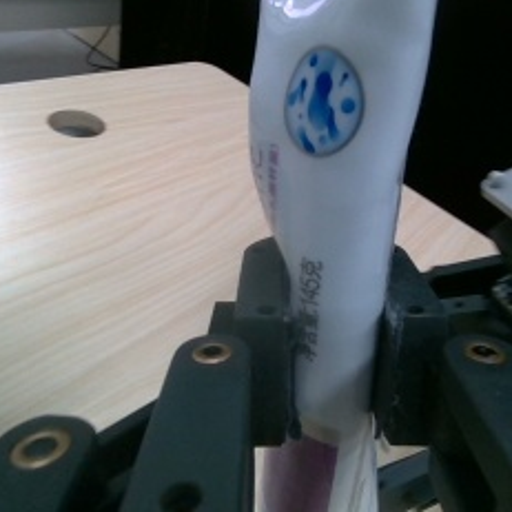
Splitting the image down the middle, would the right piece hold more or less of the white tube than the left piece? more
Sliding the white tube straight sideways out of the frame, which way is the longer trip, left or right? left
